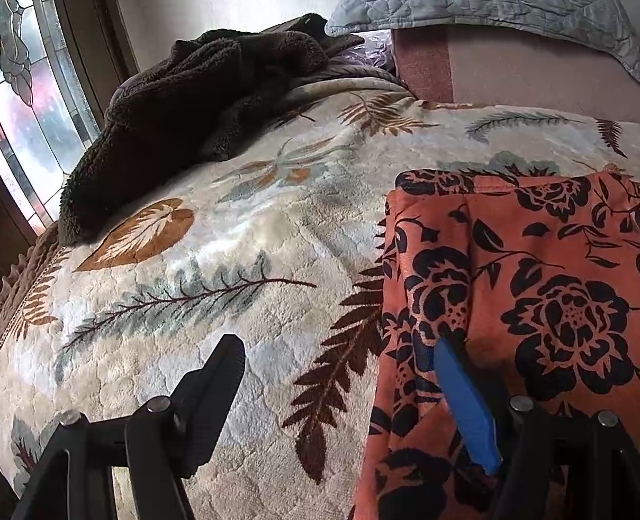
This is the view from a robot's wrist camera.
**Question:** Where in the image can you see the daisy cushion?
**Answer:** not in the image

**Question:** Give a pixel on the leaf-print bed blanket, and its distance along the optical axis in cm.
**Answer:** (232, 235), 28 cm

**Question:** Point (596, 163) closer than point (68, 166)? (Y/N)
**Answer:** Y

**Question:** Where in the image can you see a dark brown fleece throw?
**Answer:** (190, 113)

